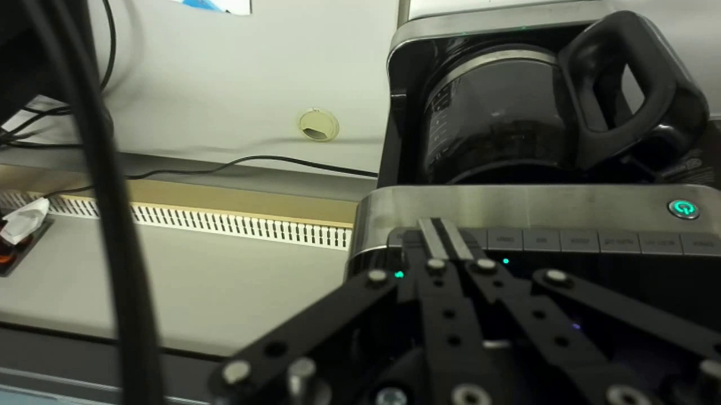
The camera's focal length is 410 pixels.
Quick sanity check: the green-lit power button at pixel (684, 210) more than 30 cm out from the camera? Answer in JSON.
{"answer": false}
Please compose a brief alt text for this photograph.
A robotic gripper is positioned over a coffee maker on a worktop.
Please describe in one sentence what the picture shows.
The picture shows a dark mechanical gripper in front of a black and silver appliance holding a carafe with a black handle, beside a pale surface with a cable running along the wall.
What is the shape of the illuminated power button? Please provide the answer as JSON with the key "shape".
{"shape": "round"}
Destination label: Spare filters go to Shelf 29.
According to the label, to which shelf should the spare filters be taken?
The spare filters should be taken to Shelf 29.
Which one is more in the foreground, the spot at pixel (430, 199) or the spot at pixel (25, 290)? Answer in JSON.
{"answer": "spot at pixel (430, 199)"}
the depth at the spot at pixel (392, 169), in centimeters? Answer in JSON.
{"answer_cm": 34.9}
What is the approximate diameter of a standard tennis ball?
A standard tennis ball is approximately 6.7 centimetres in diameter.
